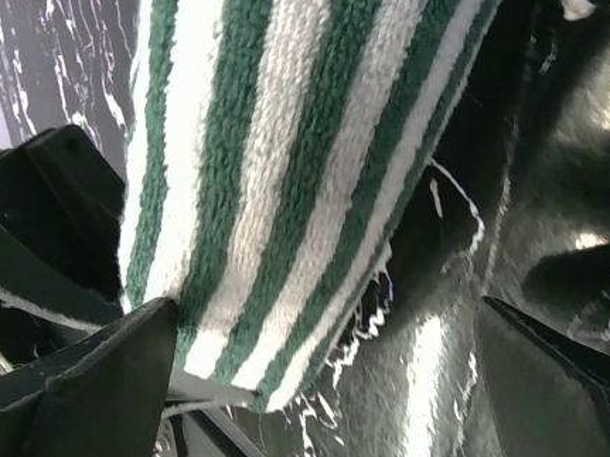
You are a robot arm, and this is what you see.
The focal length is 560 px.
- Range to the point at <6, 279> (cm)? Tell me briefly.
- From the viewpoint of this photo, the point at <6, 279> is 17.8 cm away.
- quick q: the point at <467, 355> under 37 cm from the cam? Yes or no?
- Yes.
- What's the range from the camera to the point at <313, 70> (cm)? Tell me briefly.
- The point at <313, 70> lies at roughly 10.3 cm from the camera.
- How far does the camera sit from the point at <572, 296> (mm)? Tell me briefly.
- The camera sees the point at <572, 296> at a depth of 139 mm.
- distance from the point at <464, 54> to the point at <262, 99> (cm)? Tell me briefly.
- The real-world distance between the point at <464, 54> and the point at <262, 99> is approximately 4.1 cm.
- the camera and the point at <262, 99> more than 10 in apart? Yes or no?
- No.
